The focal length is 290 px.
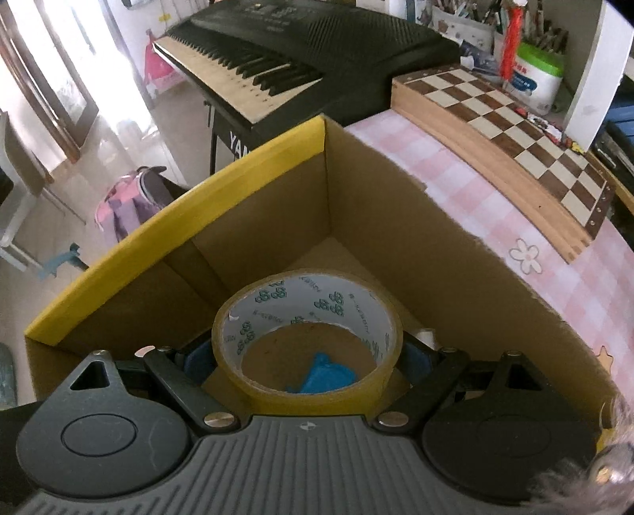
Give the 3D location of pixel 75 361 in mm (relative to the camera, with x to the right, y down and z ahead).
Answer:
(-142, 60, 134)

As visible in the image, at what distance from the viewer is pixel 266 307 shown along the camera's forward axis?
0.14 m

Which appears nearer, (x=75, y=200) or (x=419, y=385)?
(x=419, y=385)

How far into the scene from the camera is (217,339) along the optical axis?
0.357 feet

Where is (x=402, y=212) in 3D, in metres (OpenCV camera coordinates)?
(0.048, -0.025, 0.140)

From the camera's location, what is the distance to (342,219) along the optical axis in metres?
0.20

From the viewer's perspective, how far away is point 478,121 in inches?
9.58

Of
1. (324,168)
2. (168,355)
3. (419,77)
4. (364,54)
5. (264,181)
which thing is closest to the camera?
(168,355)

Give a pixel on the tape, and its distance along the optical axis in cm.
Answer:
(307,341), 20.3 cm

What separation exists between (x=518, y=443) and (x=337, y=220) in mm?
187

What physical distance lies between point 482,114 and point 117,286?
357 mm

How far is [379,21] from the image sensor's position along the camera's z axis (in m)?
0.37

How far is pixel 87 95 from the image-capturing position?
195.6 cm

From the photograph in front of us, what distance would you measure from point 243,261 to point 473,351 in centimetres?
15.6

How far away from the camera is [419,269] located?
0.513ft

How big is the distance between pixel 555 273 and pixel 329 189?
0.742 feet

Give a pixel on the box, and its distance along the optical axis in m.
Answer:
(176, 206), 0.128 m

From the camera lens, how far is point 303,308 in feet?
0.50

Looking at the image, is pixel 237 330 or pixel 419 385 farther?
pixel 237 330
